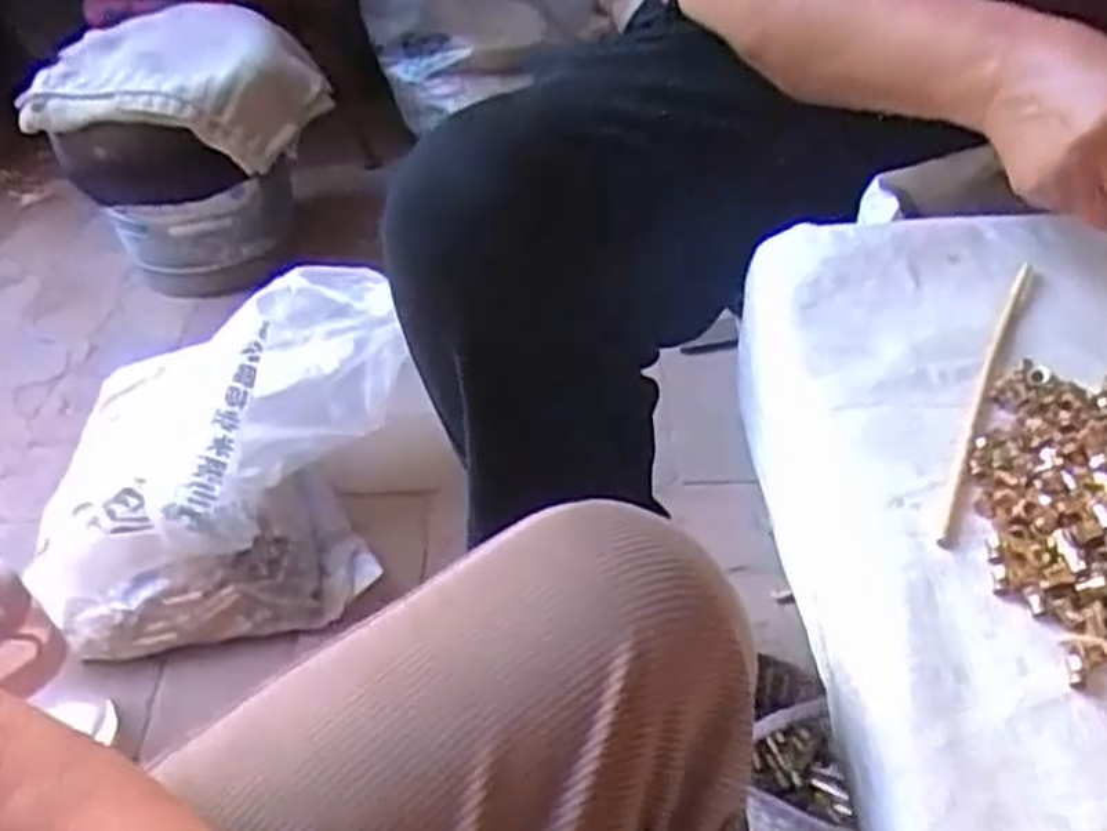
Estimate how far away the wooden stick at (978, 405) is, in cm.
48.5
